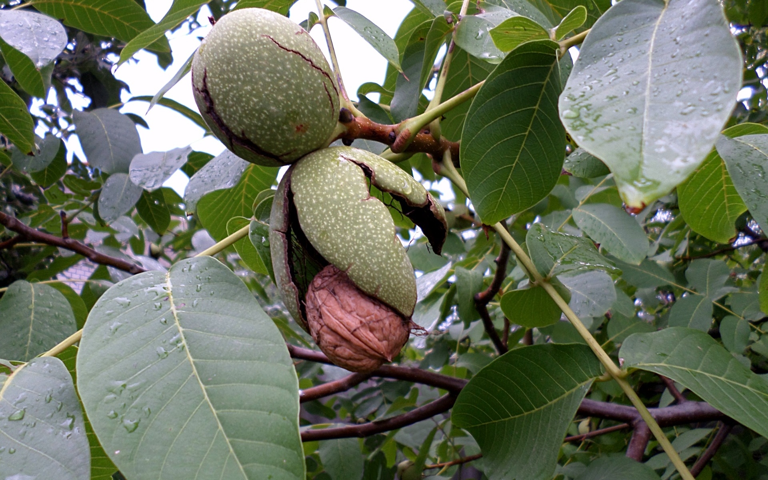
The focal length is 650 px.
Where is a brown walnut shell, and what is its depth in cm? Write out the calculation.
Pixel: (353, 323)
Edge pixels: (309, 284), (392, 359)
Size in the image = √((392 - 309)² + (359 - 284)²) = 112 px
Real size ≈ 3.1 cm
Depth = focal length × real size / size in the image = 650 × 3.1 / 112 = 18.0 cm
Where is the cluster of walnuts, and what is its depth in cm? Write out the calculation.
Pixel: (318, 187)
Edge pixels: (235, 11), (395, 355)
Size in the image = √((395 - 235)² + (355 - 11)²) = 379 px
Real size ≈ 10.6 cm
Depth = focal length × real size / size in the image = 650 × 10.6 / 379 = 18.2 cm
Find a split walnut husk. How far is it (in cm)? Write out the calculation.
Pixel: (349, 253)
Edge pixels: (340, 147), (360, 371)
Size in the image = √((360 - 340)² + (371 - 147)²) = 225 px
Real size ≈ 6.3 cm
Depth = focal length × real size / size in the image = 650 × 6.3 / 225 = 18.2 cm
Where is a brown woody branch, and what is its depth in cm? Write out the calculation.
Pixel: (456, 385)
Edge pixels: (306, 391), (723, 419)
Size in the image = √((723 - 306)² + (419 - 391)²) = 418 px
Real size ≈ 16.8 cm
Depth = focal length × real size / size in the image = 650 × 16.8 / 418 = 26.1 cm
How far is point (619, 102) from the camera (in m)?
0.14
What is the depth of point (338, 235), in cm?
17.5
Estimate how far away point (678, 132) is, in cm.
12.5
